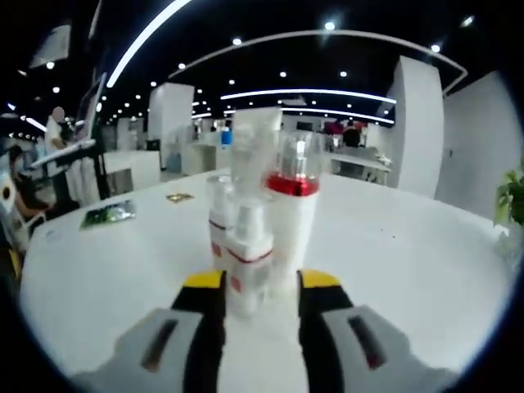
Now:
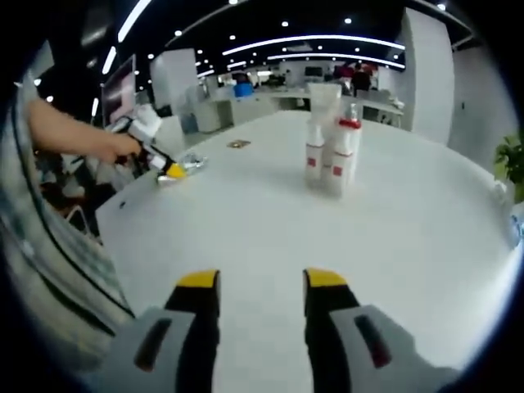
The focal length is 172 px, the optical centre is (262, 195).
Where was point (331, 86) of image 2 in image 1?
[263, 112]
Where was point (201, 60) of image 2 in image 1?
[200, 100]
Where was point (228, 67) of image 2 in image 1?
[225, 113]
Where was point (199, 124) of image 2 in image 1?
[183, 165]
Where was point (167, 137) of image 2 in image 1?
[144, 171]
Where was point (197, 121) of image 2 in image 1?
[182, 162]
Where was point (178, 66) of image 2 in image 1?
[174, 102]
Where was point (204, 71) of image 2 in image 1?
[201, 113]
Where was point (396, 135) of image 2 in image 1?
[383, 195]
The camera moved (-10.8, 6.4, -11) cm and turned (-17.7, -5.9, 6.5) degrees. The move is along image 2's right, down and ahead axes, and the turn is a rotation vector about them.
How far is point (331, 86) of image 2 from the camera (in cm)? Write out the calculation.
Same point in image 1: (263, 112)
Lens distortion: too large to triangulate
Depth ≈ 22.2 cm
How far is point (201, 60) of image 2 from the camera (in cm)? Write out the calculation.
Same point in image 1: (200, 100)
Lens distortion: too large to triangulate
Depth ≈ 391.5 cm
